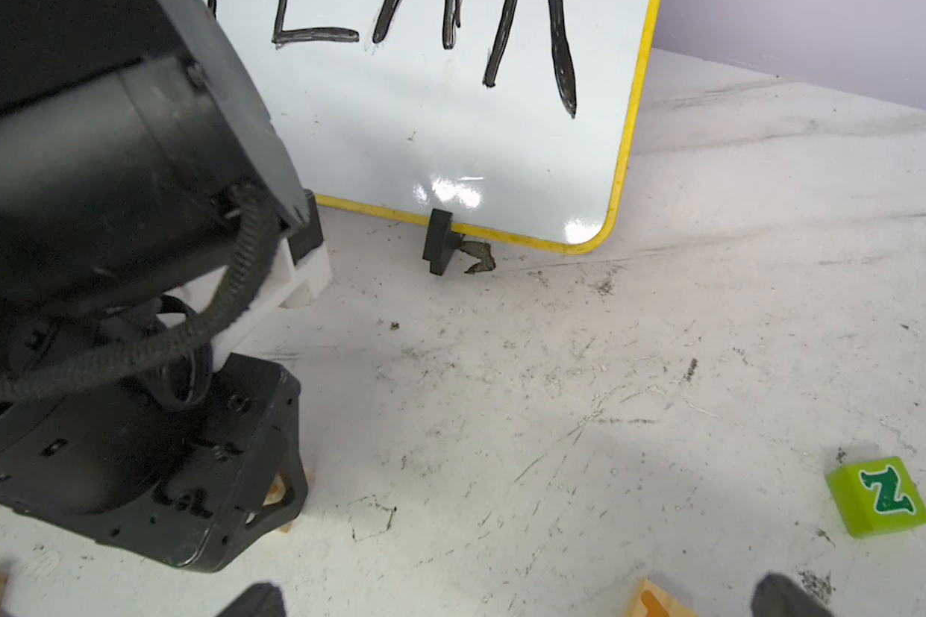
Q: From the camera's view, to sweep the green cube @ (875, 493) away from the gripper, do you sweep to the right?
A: Yes
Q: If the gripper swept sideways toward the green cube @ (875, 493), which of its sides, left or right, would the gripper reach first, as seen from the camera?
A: Left
